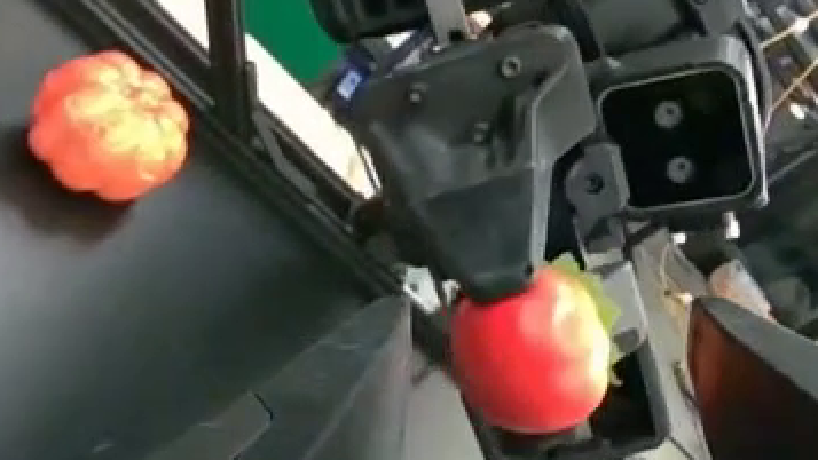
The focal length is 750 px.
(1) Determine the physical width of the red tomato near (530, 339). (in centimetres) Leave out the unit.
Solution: 3.2
